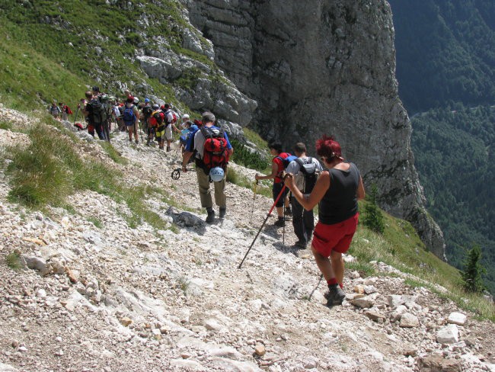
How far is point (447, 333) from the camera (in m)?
6.250
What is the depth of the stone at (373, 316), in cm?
680.1
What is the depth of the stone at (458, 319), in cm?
683.2
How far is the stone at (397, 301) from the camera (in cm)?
734.8
